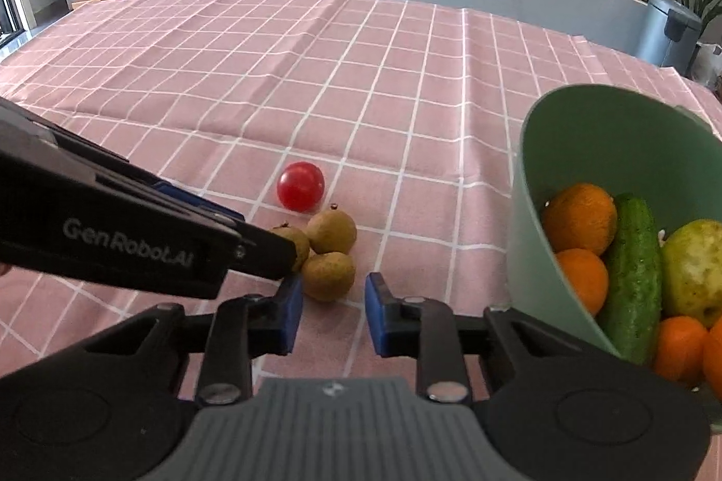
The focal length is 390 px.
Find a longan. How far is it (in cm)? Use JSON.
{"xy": [328, 275], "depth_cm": 17.5}
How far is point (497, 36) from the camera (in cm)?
41.0
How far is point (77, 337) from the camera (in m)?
0.164
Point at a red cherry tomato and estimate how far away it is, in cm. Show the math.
Position in the image: (301, 186)
Endpoints: (300, 161), (300, 213)
Span in the image = 213 - 161 = 52 px
Physical span: about 3.0 cm
Distance from the camera = focal length * physical span / span in the image = 390 * 3.0 / 52 = 22.5 cm
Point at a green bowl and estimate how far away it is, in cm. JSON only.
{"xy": [528, 203], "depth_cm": 12.0}
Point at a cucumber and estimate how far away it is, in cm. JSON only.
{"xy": [634, 275], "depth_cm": 14.3}
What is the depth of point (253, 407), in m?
0.053
